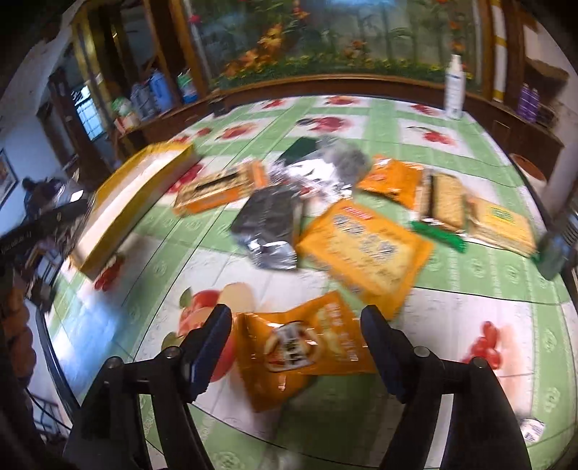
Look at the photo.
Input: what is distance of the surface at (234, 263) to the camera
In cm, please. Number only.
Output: 19.6
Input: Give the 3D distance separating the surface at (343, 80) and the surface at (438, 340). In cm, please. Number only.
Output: 125.4
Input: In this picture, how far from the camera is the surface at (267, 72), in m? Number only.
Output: 1.005
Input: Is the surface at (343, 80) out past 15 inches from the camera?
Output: yes
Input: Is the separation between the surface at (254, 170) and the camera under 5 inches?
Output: no
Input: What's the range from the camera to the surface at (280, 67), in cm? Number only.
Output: 98.1
